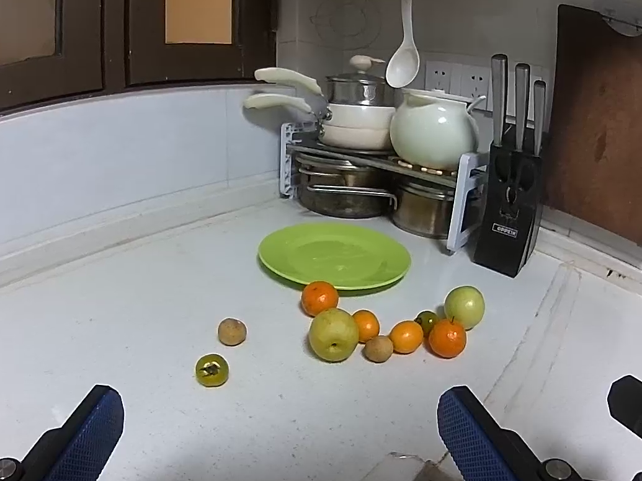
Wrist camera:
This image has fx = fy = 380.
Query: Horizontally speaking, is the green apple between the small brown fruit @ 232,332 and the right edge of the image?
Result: yes
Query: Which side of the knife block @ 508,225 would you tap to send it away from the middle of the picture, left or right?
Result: left
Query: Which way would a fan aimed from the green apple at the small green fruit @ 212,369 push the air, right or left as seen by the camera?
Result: left
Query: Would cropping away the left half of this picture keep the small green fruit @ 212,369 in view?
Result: no
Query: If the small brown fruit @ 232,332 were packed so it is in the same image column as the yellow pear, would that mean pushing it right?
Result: yes
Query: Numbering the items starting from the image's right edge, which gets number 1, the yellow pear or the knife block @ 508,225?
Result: the knife block
